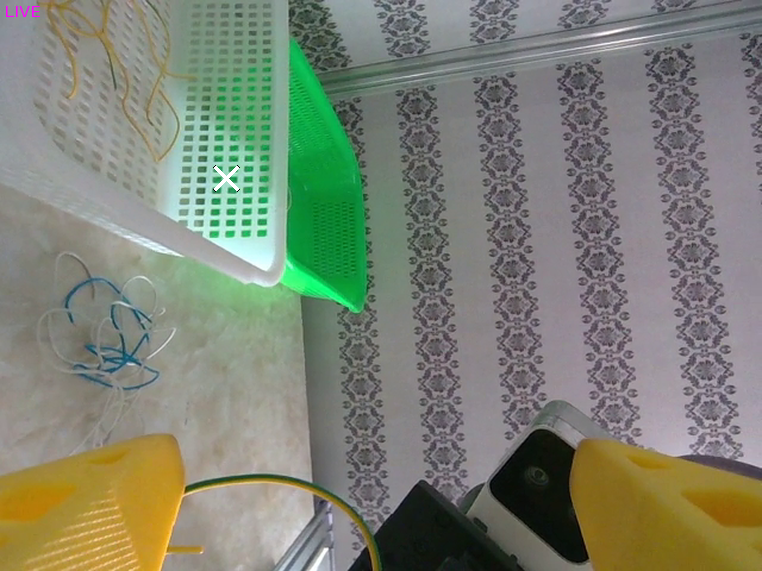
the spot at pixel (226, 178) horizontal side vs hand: left
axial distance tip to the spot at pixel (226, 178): 35.0 centimetres
